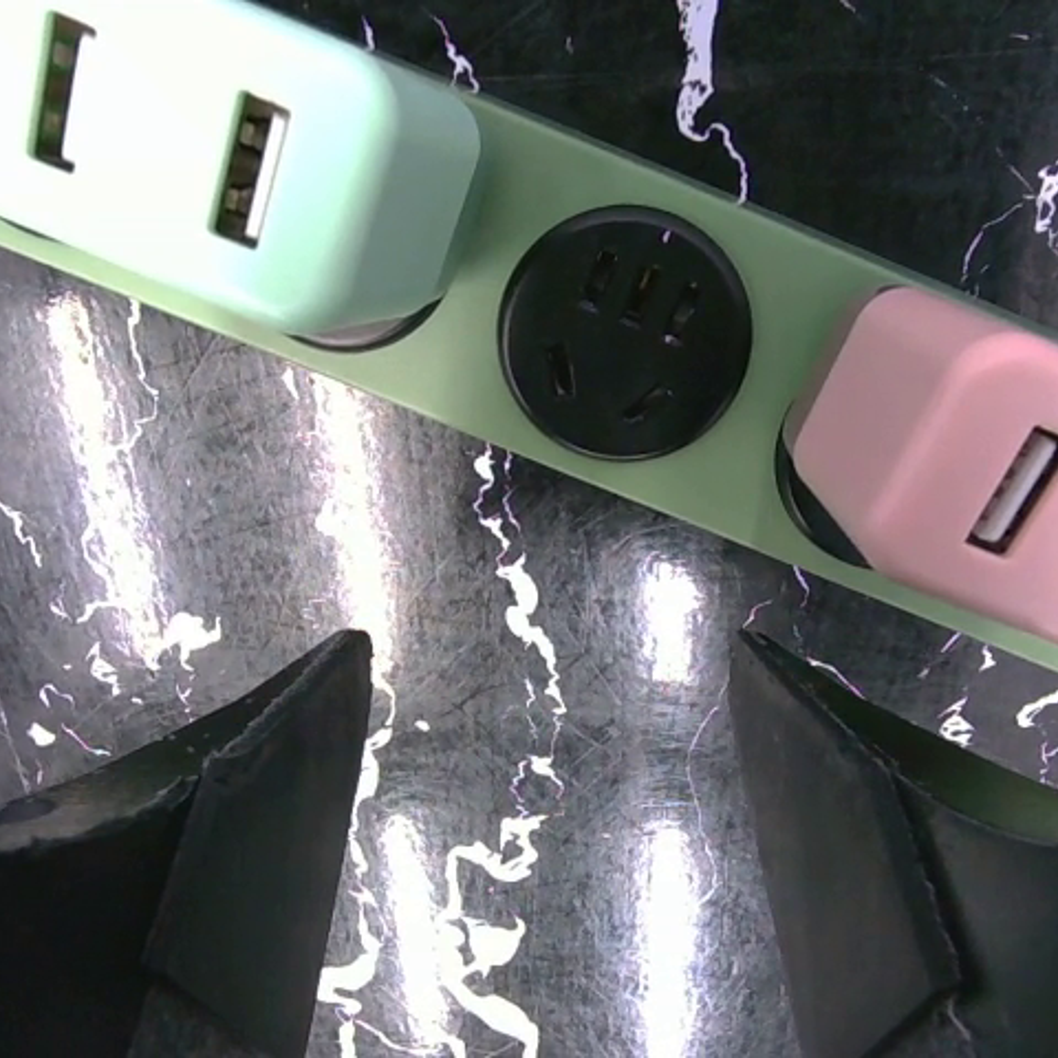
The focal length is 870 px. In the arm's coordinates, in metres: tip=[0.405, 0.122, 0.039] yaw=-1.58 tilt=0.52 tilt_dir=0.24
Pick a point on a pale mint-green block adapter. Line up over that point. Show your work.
Pale mint-green block adapter: at (210, 144)
Going straight down, the gripper lands at: (566, 582)
Error right in the image ≈ -0.020 m
Error up in the image ≈ 0.078 m
Image right, in the arm's axes = (cos(yaw), sin(yaw)) = (cos(-1.58), sin(-1.58)) = (-0.009, -1.000)
Image up, in the arm's axes = (-sin(yaw), cos(yaw)) = (1.000, -0.009)
Move = error right * image right + error up * image up = -0.020 * (-0.009, -1.000) + 0.078 * (1.000, -0.009) = (0.078, 0.019) m
New position = tip + move = (0.405, 0.122) + (0.078, 0.019) = (0.483, 0.141) m
Distance to move = sqrt(0.078^2 + 0.019^2) = 0.080 m
Lined up already (within 0.02 m)? 0.080 >= 0.02, so no
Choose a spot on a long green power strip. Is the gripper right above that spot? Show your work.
Long green power strip: at (543, 175)
Going straight down, the gripper lands at: (566, 582)
Error right in the image ≈ 0.002 m
Error up in the image ≈ 0.076 m
Image right, in the arm's axes = (cos(yaw), sin(yaw)) = (cos(-1.58), sin(-1.58)) = (-0.009, -1.000)
Image up, in the arm's axes = (-sin(yaw), cos(yaw)) = (1.000, -0.009)
Move = error right * image right + error up * image up = 0.002 * (-0.009, -1.000) + 0.076 * (1.000, -0.009) = (0.076, -0.003) m
New position = tip + move = (0.405, 0.122) + (0.076, -0.003) = (0.481, 0.119) m
Distance to move = sqrt(0.076^2 + (-0.003)^2) = 0.076 m
Lined up (within 0.02 m)? 0.076 >= 0.02, so no
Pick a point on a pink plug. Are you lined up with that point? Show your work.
Pink plug: at (999, 468)
Going straight down, the gripper lands at: (566, 582)
Error right in the image ≈ 0.051 m
Error up in the image ≈ 0.049 m
Image right, in the arm's axes = (cos(yaw), sin(yaw)) = (cos(-1.58), sin(-1.58)) = (-0.009, -1.000)
Image up, in the arm's axes = (-sin(yaw), cos(yaw)) = (1.000, -0.009)
Move = error right * image right + error up * image up = 0.051 * (-0.009, -1.000) + 0.049 * (1.000, -0.009) = (0.049, -0.051) m
New position = tip + move = (0.405, 0.122) + (0.049, -0.051) = (0.454, 0.071) m
Distance to move = sqrt(0.049^2 + (-0.051)^2) = 0.071 m
Lined up (within 0.02 m)? 0.071 >= 0.02, so no
